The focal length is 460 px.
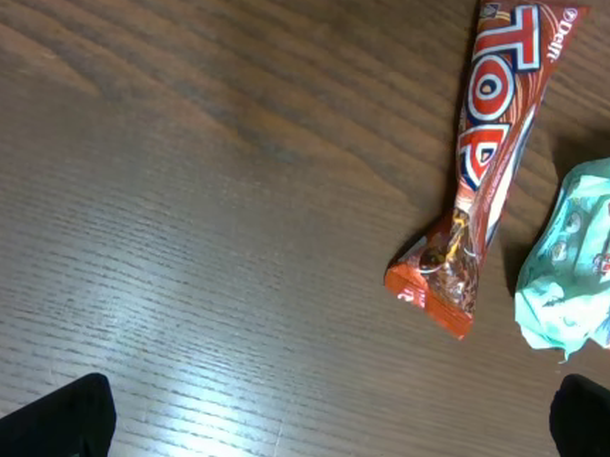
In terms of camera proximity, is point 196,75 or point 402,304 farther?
point 402,304

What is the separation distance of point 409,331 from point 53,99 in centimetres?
21.9

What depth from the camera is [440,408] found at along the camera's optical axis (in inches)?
10.90

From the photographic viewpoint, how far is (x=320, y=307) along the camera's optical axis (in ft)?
0.837

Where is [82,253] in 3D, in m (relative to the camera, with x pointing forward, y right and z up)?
(0.235, -0.110, -0.013)

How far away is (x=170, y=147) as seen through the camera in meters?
0.231

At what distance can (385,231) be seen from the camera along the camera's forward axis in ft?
0.825

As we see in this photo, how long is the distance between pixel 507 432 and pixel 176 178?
0.839 ft

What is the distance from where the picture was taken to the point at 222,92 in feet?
0.750

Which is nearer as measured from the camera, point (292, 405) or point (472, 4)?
point (472, 4)

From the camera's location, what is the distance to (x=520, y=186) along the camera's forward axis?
256 mm

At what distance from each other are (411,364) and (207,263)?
0.434 feet

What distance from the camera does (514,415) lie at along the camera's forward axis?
28.4cm

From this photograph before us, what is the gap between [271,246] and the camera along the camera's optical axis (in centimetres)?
24.5

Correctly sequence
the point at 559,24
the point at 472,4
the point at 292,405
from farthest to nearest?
the point at 292,405, the point at 472,4, the point at 559,24

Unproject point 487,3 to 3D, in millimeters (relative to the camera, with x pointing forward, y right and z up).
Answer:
(224, 91, 112)

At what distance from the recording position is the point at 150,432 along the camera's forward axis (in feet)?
0.842

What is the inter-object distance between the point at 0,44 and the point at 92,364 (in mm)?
159

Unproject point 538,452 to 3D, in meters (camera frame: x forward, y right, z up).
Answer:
(0.292, 0.156, -0.149)

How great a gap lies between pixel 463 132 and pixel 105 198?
0.179m

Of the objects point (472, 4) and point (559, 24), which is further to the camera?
point (472, 4)

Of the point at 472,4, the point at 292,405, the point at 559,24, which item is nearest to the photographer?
the point at 559,24

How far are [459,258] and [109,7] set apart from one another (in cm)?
20.2
